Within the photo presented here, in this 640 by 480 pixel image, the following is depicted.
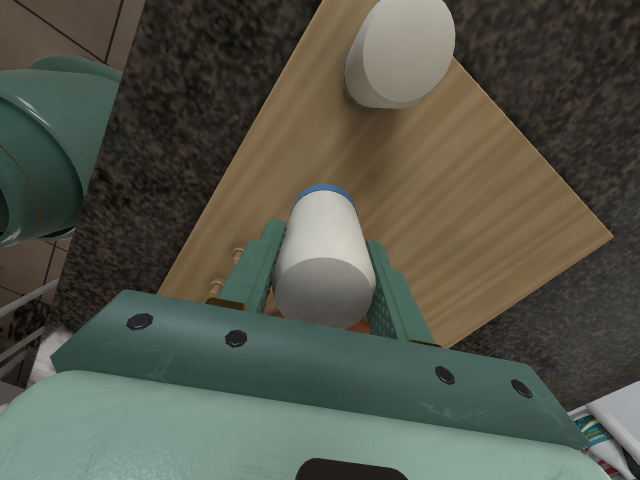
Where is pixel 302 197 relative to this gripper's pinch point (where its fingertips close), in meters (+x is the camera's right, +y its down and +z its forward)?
(-0.014, -0.032, 0.018)

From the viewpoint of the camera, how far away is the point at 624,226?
27.1cm

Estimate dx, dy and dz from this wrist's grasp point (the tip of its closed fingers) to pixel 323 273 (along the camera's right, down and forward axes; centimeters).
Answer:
(-0.1, 1.0, -5.3)

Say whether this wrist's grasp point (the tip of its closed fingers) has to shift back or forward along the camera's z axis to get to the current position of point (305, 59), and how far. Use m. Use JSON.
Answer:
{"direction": "forward", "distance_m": 0.042}

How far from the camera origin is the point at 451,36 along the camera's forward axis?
113 millimetres

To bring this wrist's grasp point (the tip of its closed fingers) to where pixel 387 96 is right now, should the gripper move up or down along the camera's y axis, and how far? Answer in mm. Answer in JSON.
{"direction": "up", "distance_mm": 74}

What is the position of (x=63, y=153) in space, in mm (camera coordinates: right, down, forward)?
(-475, -160, 465)

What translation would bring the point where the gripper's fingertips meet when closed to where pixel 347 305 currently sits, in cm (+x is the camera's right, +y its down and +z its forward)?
(0.9, 2.5, -4.8)

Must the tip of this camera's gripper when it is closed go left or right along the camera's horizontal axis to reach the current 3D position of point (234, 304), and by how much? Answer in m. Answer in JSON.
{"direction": "left", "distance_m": 0.028}

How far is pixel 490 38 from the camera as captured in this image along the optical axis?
19.7 centimetres

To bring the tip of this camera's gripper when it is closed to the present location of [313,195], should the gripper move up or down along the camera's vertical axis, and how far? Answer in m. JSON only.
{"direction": "up", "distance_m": 0.031}

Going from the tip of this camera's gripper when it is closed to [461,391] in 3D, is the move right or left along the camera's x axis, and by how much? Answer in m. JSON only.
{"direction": "right", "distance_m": 0.031}

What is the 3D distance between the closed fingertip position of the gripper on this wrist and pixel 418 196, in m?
0.140

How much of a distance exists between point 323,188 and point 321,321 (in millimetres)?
93

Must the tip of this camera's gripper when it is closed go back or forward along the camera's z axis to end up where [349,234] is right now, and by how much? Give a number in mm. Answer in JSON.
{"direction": "back", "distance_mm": 36}

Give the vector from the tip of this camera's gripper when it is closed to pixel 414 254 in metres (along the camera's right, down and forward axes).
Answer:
(0.102, 0.013, 0.124)

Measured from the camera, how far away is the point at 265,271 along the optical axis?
10.1 cm

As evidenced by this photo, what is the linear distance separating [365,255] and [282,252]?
1.47 inches

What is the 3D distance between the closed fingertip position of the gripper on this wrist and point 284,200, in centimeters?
11.2

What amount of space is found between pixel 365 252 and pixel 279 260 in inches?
1.53
